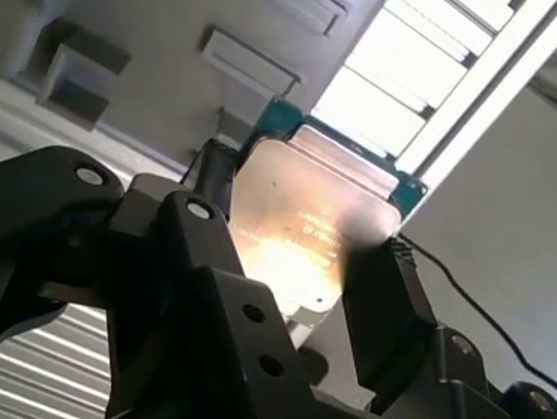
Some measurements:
In this picture, how far from the camera is the spot at pixel (251, 380)? Measure in m. Number only.
0.072
The spot at pixel (524, 111) — depth? Measure in m. Number only.
1.285
Depth estimate for the spot at pixel (488, 81), please. Measure in m. Number only.
0.373
Checking: how far is the spot at pixel (281, 206) from my camera right now? Measure in m. Number only.
0.143
How much distance separates the camera from the spot at pixel (99, 322)? Measure in m. Number only.
0.459
For this image, determine the depth of the spot at pixel (307, 5). Measure in m. Number only.
0.332
Camera-to-spot at pixel (197, 293) range? Measure in m. Number only.
0.087
